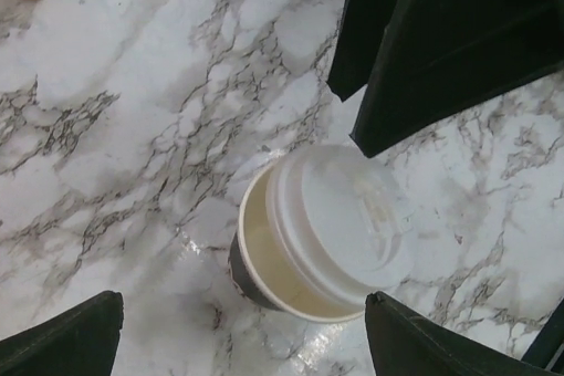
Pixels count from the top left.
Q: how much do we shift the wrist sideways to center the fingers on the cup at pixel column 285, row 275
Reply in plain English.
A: Should be 0.018 metres to the right.
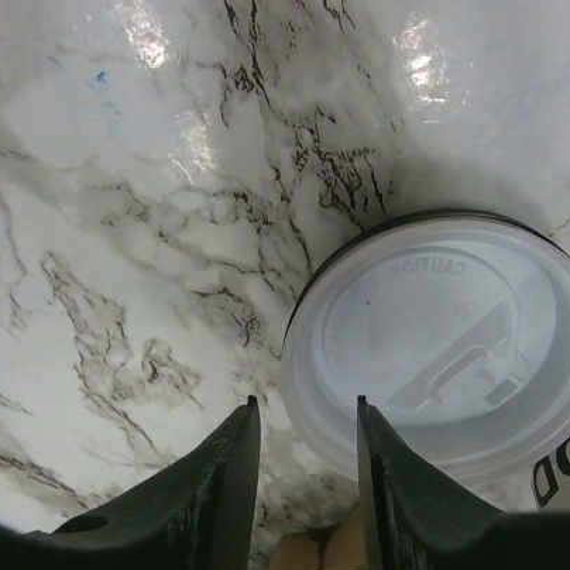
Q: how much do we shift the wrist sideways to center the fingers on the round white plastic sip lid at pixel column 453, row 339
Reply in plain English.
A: Should be 0.043 metres to the right.
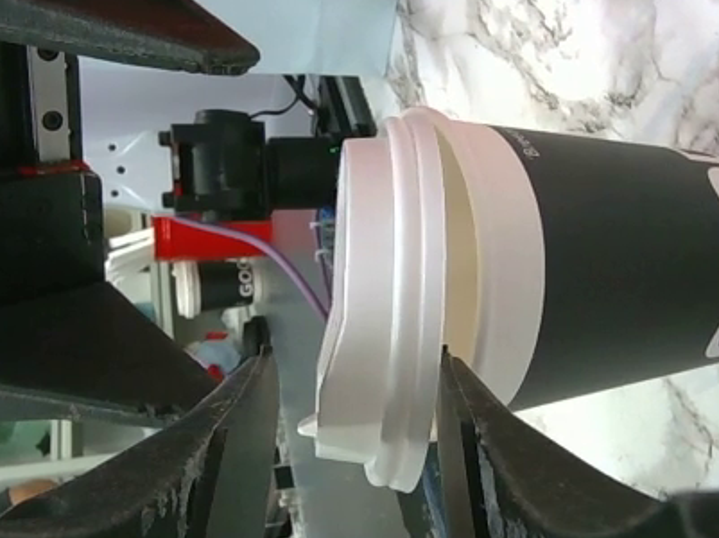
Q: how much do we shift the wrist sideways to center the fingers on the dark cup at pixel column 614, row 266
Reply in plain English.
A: Should be 0.060 metres to the right.
